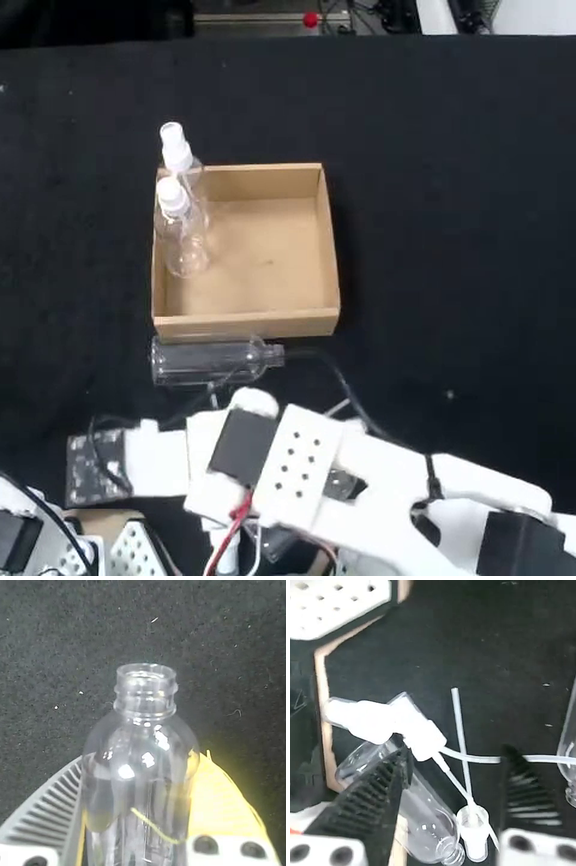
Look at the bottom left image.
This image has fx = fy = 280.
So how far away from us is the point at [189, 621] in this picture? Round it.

That's 13 centimeters.

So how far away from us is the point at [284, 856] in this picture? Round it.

That's 16 centimeters.

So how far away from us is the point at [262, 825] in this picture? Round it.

That's 16 centimeters.

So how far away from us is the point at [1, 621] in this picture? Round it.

That's 13 centimeters.

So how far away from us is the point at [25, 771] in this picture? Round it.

That's 15 centimeters.

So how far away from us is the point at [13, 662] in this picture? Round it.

That's 14 centimeters.

